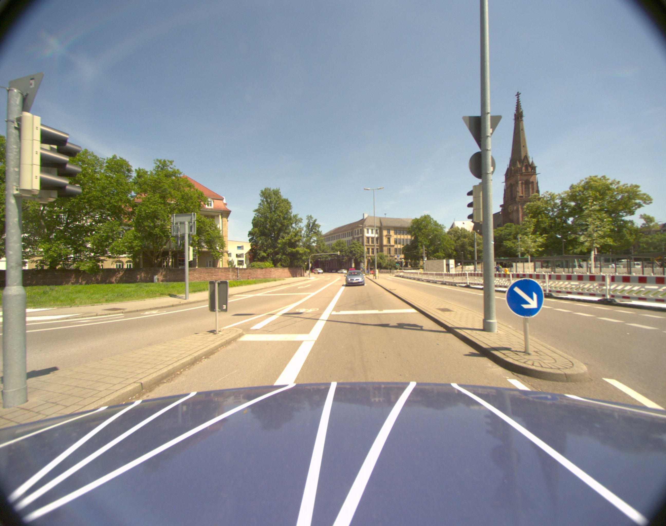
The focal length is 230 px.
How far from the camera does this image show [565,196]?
176 feet

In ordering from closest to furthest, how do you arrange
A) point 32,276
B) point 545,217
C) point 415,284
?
point 415,284, point 32,276, point 545,217

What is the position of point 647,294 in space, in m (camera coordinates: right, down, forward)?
(18.94, 1.76, 14.15)

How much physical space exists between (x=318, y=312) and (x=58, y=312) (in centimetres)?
1178

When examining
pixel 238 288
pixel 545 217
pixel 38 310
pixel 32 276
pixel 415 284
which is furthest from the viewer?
pixel 545 217

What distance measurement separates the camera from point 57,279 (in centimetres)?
3174

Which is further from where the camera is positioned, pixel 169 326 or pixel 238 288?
pixel 238 288

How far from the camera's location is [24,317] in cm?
939

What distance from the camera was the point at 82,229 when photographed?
3667cm

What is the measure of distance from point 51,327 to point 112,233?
31097 mm

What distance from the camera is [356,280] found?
71.8ft

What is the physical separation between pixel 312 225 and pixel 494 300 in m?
56.6

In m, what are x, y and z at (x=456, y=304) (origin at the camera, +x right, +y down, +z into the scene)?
(5.02, 1.59, 9.63)

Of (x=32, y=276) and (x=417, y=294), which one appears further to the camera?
(x=32, y=276)

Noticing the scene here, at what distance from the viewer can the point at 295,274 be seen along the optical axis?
5488 cm

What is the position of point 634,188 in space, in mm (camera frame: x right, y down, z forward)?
(56806, -14637, 44305)

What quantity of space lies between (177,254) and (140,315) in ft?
148

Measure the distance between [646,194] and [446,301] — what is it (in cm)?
6459

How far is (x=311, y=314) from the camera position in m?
8.88

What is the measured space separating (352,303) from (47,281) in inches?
1745

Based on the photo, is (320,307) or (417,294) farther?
(417,294)

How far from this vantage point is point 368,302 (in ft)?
36.3

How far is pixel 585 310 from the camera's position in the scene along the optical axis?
27.0 ft
